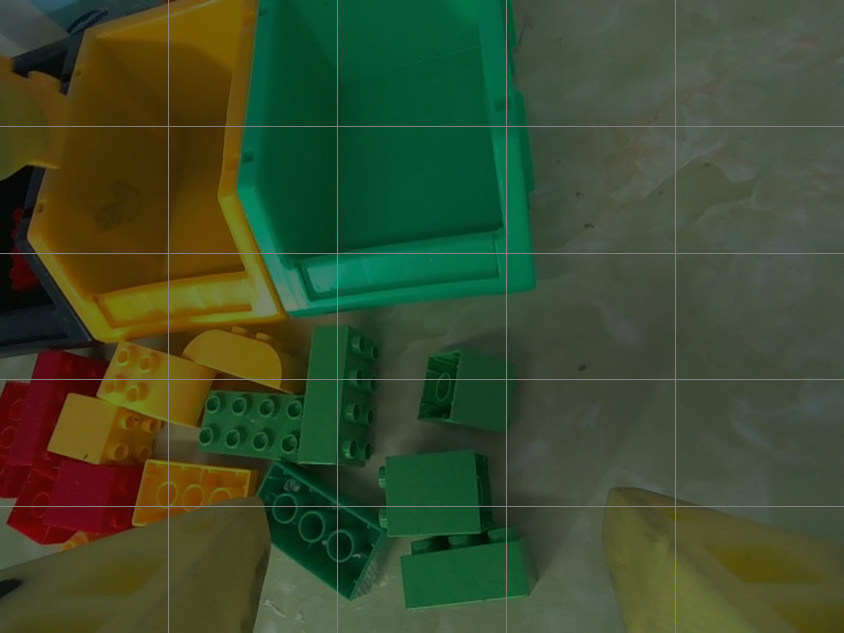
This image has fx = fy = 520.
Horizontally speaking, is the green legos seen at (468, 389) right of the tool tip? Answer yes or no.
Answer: Yes.
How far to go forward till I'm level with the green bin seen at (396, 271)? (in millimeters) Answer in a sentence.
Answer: The axial distance from the jaws to the green bin seen at (396, 271) is 153mm.
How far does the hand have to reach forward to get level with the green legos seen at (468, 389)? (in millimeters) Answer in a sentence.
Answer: In the gripper's forward direction, the gap from the tips to the green legos seen at (468, 389) measures 116mm.
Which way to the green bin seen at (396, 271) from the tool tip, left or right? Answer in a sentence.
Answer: Relative to the end effector, the green bin seen at (396, 271) falls on the left.
